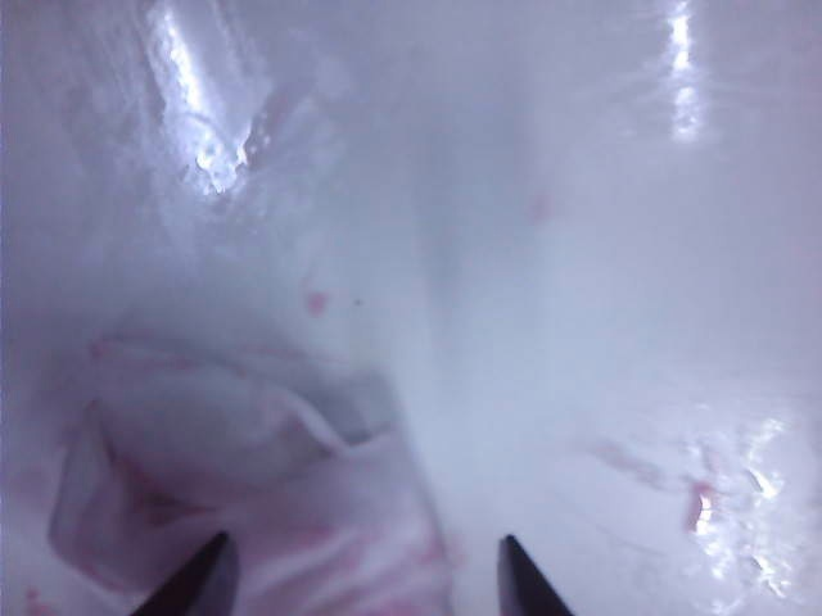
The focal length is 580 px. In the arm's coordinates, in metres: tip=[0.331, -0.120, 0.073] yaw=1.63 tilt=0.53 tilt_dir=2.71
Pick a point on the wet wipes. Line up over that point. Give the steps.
Wet wipes: at (245, 488)
Going straight down, the gripper lands at: (328, 451)
Error right in the image ≈ -0.019 m
Error up in the image ≈ -0.008 m
Image right, in the arm's axes = (cos(yaw), sin(yaw)) = (cos(1.63), sin(1.63)) = (-0.059, 0.998)
Image up, in the arm's axes = (-sin(yaw), cos(yaw)) = (-0.998, -0.059)
Move = error right · image right + error up · image up = -0.019 · (-0.059, 0.998) + (-0.008) · (-0.998, -0.059) = (0.009, -0.018) m
Goal = tip + move = (0.331, -0.120) + (0.009, -0.018) = (0.340, -0.138) m
Length of the move = √(0.009² + (-0.018)²) = 0.02012 m
Lined up already (within 0.02 m)? 0.02012 ≥ 0.02, so no
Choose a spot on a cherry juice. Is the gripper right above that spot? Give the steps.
Cherry juice: at (315, 304)
Going straight down, the gripper lands at: (328, 451)
Error right in the image ≈ -0.004 m
Error up in the image ≈ 0.036 m
Image right, in the arm's axes = (cos(yaw), sin(yaw)) = (cos(1.63), sin(1.63)) = (-0.059, 0.998)
Image up, in the arm's axes = (-sin(yaw), cos(yaw)) = (-0.998, -0.059)
Move = error right · image right + error up · image up = -0.004 · (-0.059, 0.998) + 0.036 · (-0.998, -0.059) = (-0.036, -0.006) m
Goal = tip + move = (0.331, -0.120) + (-0.036, -0.006) = (0.295, -0.126) m
Length of the move = √((-0.036)² + (-0.006)²) = 0.036 m
Lined up (within 0.02 m)? 0.036 ≥ 0.02, so no
